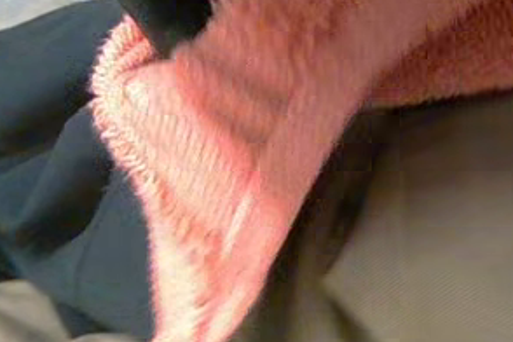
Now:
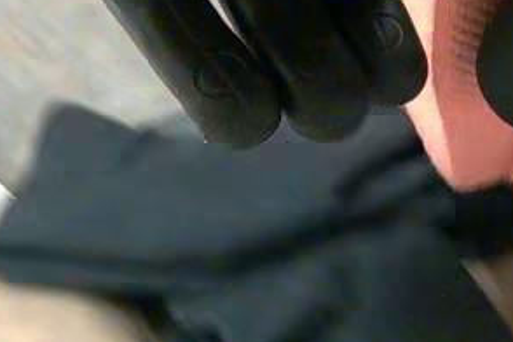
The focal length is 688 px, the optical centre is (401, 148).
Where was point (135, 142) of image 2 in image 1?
out of view
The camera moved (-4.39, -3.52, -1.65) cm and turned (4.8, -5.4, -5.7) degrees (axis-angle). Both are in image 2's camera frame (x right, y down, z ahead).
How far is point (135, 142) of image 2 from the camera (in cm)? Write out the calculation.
Same point in image 1: out of view, so can't triangulate
Estimated depth ~ 37.2 cm
